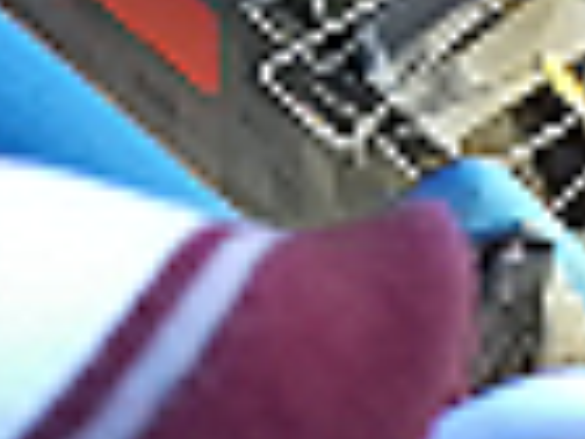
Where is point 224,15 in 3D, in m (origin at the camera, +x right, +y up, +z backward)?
(-0.243, 0.717, -3.282)

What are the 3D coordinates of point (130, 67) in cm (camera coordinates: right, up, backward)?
(-44.2, 41.3, -251.1)

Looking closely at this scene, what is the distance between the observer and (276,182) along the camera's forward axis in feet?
9.067

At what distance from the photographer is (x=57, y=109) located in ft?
2.263

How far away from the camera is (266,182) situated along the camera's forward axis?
8.910 ft

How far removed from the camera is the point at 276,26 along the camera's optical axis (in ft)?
11.690

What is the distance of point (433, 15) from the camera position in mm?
3498

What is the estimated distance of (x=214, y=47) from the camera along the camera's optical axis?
3031mm

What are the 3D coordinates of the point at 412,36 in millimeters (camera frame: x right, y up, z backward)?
(428, 673, -3539)

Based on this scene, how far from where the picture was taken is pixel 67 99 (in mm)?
703

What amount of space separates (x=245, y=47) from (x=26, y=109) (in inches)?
102.98

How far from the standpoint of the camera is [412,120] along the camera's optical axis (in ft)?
11.645

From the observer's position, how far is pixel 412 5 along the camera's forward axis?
11.553 ft
